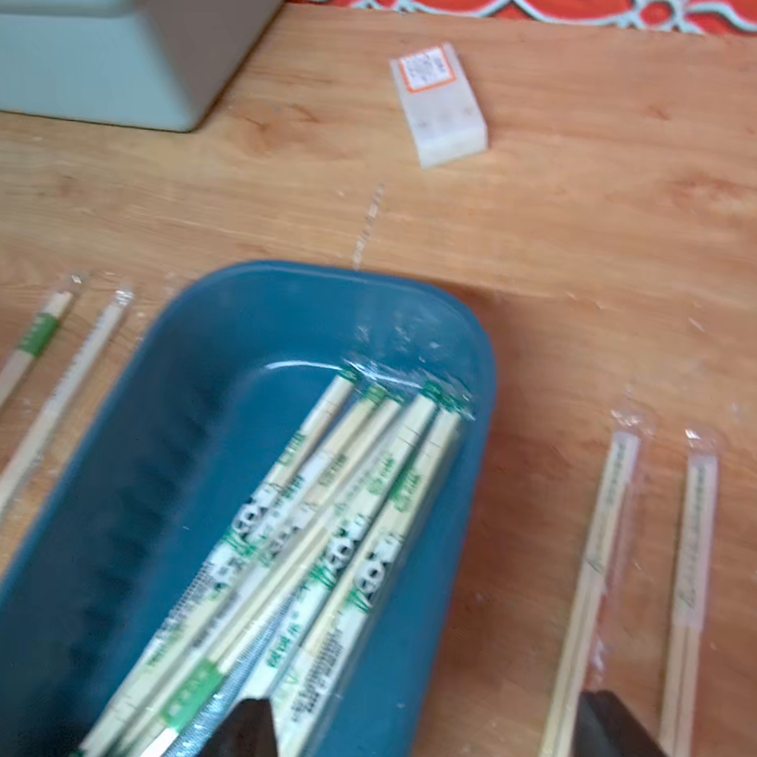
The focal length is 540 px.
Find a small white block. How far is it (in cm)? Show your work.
Position in the image: (438, 102)
Opposite edges: (405, 115), (473, 94)
Size in pixels = √((473 − 405)² + (115 − 94)²) = 71 px
Physical size ≈ 4.9 cm
Distance from the camera = focal length × physical size ÷ size in pixels = 540 × 4.9 ÷ 71 = 37.3 cm
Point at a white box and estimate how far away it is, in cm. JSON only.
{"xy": [118, 36], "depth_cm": 35.5}
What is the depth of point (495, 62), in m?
0.417
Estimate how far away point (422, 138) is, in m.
0.365
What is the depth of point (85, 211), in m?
0.401
